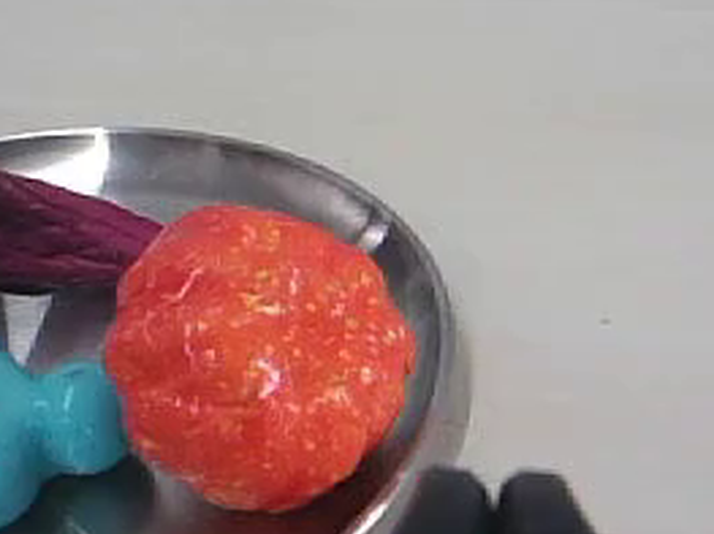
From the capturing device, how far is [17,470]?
0.36 metres

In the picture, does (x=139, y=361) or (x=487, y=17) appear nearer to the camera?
(x=139, y=361)

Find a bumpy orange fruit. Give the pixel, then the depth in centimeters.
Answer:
[261,353], 33.8 centimeters

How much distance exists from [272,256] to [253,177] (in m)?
0.14

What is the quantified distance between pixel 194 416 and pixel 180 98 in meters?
0.25

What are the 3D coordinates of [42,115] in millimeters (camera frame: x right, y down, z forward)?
(-127, -62, 555)

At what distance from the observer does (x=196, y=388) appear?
1.090 feet

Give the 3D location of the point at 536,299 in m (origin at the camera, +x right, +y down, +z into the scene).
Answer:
(0.059, 0.011, 0.435)

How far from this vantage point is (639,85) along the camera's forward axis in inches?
21.63

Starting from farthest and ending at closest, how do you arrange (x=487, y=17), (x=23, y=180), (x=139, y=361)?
(x=487, y=17) → (x=23, y=180) → (x=139, y=361)

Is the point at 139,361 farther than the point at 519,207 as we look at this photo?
No

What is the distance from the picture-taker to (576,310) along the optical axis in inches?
16.92

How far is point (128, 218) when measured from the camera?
454mm

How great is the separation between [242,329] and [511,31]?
30.3 centimetres

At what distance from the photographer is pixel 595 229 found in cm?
46.6

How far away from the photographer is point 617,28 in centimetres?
59.4

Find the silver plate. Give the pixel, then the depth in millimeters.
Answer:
[308,193], 473 millimeters

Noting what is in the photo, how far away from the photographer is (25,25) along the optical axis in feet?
2.05

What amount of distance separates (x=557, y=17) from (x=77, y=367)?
0.32m
